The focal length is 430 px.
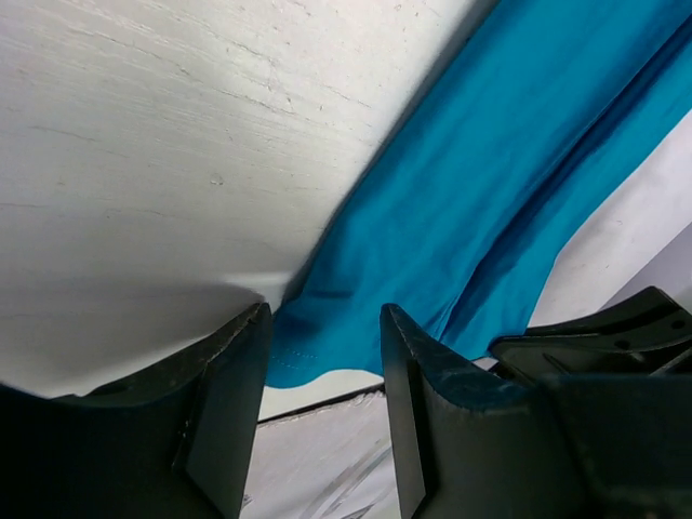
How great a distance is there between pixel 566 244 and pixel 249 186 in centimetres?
27.3

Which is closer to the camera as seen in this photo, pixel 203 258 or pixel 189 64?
pixel 189 64

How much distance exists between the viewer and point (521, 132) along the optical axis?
0.159 meters

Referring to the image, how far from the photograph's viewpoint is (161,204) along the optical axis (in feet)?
0.324

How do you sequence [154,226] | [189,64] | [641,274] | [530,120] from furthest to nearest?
[641,274] > [530,120] > [154,226] > [189,64]

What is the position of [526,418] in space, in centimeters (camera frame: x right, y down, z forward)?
(1.8, 1.5, 4.1)

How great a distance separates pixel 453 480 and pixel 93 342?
101mm

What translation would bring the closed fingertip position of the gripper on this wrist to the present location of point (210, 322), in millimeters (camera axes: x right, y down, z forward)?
(-37, 3, -10)

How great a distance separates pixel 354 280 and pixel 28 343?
0.325 feet

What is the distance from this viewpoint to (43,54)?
0.068 metres

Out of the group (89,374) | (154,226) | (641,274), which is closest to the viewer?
(154,226)

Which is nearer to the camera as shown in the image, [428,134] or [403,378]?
[403,378]

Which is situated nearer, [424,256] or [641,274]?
[424,256]

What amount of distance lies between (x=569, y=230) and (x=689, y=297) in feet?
1.773

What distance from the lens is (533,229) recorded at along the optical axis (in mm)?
203

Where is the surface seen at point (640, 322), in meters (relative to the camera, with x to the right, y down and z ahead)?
(0.205, 0.040, 0.285)

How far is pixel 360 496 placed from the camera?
1.932 ft

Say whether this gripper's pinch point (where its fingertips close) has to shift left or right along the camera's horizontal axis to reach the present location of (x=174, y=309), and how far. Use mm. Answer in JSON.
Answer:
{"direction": "left", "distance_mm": 43}

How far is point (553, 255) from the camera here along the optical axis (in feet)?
0.891

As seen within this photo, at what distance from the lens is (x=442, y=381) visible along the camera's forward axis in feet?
0.256

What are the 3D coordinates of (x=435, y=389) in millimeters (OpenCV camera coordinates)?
(17, 22, 72)

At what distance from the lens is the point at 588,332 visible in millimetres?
292

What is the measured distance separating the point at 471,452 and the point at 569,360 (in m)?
0.276

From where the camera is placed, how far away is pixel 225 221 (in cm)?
11.3

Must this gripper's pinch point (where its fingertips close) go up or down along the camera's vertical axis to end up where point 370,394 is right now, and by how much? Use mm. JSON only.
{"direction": "down", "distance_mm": 70}

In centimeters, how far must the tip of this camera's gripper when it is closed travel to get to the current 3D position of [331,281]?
1.1

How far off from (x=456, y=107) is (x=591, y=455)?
11.5 centimetres
